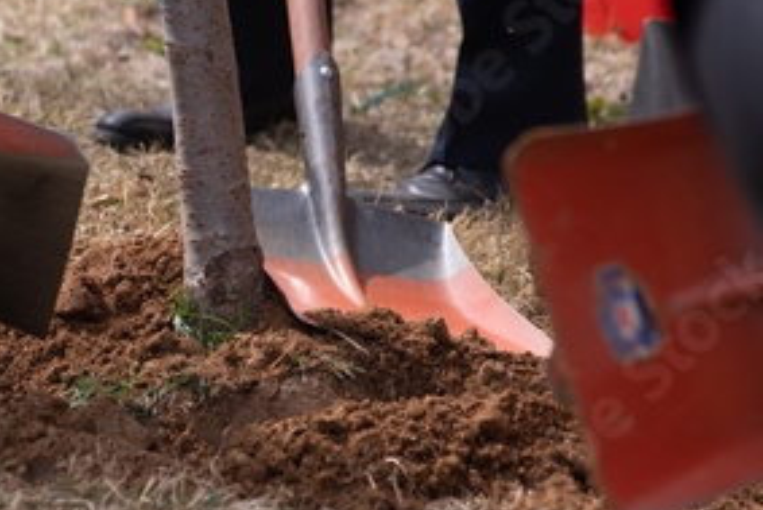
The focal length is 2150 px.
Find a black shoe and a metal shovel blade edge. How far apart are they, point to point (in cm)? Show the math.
Black shoe: pixel (165, 128), depth ≈ 266.8 cm
Metal shovel blade edge: pixel (384, 268), depth ≈ 226.5 cm
Difference in the image plane ≈ 31.4 cm
Depth difference = 266.8 - 226.5 = 40.3 cm
Distance = √(difference in the image plane² + depth difference²) = √(31.4² + 40.3²) = 51.1 cm
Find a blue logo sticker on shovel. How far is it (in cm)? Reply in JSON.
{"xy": [626, 314], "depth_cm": 164.8}
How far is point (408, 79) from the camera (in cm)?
305.0
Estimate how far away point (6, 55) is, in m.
2.989
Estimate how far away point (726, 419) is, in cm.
165.9
